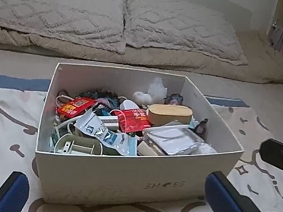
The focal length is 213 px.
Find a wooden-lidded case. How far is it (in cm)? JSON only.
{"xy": [169, 113], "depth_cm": 38.2}
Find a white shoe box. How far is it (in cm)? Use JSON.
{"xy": [110, 176], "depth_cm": 26.4}
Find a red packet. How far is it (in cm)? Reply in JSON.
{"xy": [134, 120], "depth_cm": 39.7}
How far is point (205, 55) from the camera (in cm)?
91.4
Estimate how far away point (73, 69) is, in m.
0.45
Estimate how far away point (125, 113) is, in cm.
41.2
